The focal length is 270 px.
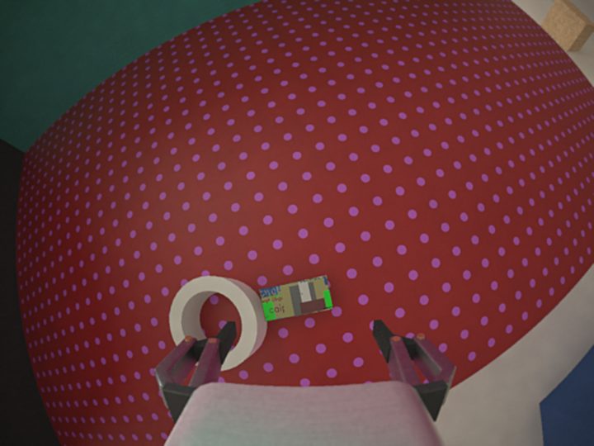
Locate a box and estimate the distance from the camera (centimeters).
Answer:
(296, 298), 29.2 centimeters

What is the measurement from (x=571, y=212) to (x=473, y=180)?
0.750 feet

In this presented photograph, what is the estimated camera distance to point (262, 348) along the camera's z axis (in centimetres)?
30.3

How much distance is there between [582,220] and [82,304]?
0.90 m

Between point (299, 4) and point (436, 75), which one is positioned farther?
point (299, 4)

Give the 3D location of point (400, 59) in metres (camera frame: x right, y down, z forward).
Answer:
(0.186, -0.293, 0.391)

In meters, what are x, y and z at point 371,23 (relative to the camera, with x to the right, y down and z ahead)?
(0.153, -0.409, 0.425)

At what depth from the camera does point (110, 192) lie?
0.39m

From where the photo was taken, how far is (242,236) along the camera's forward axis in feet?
1.12

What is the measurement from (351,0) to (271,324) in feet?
2.21

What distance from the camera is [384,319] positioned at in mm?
295

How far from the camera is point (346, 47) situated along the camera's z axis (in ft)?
1.35

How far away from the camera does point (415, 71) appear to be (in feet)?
1.25

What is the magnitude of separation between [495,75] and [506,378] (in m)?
1.19

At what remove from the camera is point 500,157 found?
12.87 inches

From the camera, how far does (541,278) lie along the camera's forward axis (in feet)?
0.90

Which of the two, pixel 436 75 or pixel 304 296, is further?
pixel 436 75

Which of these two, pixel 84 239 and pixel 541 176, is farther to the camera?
pixel 84 239
